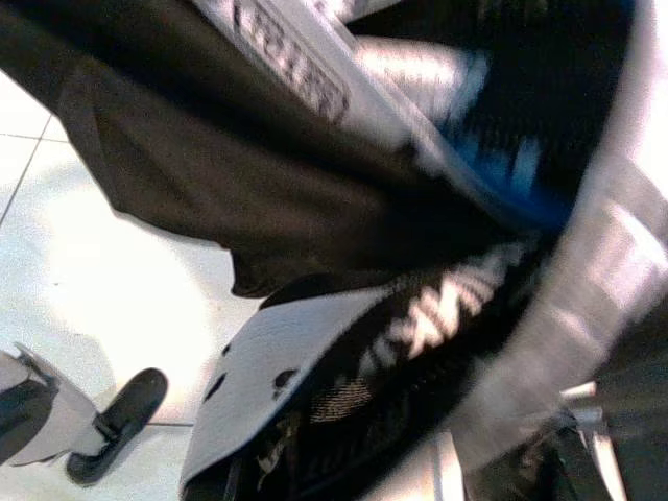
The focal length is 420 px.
From the camera's viewpoint, is the surface at (16, 273) closer in than the surface at (57, 445)? Yes or no?
No
Give an estimate of the distance between the surface at (169, 325) and the surface at (16, 273). Answer in cm. Tell me briefly.
Looks like 28.5 centimeters.
Tell me the distance between the camera and the surface at (139, 399). Answer in cm. Answer in a sentence.
It's 63.9 centimeters away.
What's the camera depth reading for the surface at (75, 401), in cm? Tell me briefly.
45.8 centimeters or so.
camera to the surface at (24, 382) distance pls
Answer in cm. Tell me briefly.
Around 38.4 centimeters.
Depth of the surface at (21, 147) from the viewer, in cm? Answer in a sentence.
It's about 84.7 centimeters away.
